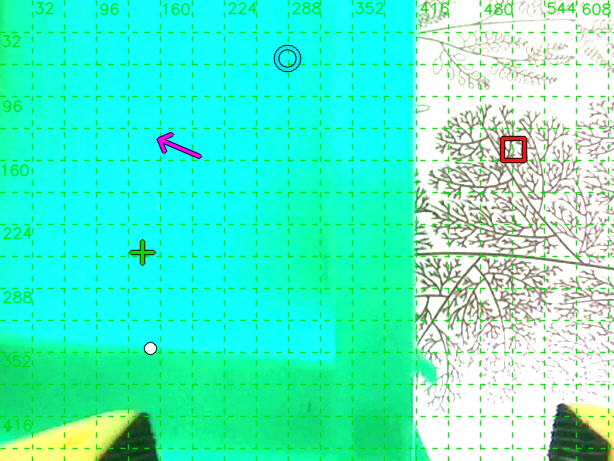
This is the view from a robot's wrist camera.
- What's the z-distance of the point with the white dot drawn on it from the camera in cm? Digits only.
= 15.1
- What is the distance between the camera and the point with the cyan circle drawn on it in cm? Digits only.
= 15.0
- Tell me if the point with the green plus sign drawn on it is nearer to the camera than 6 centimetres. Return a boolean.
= False
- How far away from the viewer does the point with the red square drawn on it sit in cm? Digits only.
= 14.5
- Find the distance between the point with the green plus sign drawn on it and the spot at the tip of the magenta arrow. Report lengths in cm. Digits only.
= 3.1
